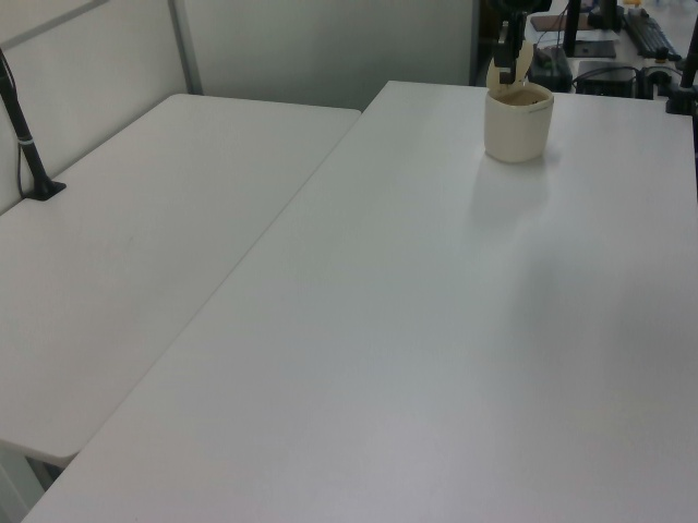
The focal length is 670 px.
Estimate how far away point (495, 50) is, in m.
1.00
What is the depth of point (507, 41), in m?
0.98
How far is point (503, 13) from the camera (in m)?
0.98
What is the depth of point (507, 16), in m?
0.98
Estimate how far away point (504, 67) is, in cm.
105.1
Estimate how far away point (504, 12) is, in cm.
97.7
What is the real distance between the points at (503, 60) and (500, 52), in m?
0.03
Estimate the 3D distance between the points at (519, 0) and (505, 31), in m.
0.05
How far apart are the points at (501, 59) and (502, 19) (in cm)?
6.5
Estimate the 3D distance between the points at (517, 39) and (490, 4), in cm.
6.8
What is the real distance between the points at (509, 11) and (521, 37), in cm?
7.2
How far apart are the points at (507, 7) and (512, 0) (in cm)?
1.1
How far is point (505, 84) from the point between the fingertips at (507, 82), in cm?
1.1
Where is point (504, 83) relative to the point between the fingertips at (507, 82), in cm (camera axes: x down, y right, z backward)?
0.5, -0.9, 1.4
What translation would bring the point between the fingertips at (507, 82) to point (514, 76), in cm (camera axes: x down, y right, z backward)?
-0.5, 0.7, 1.5
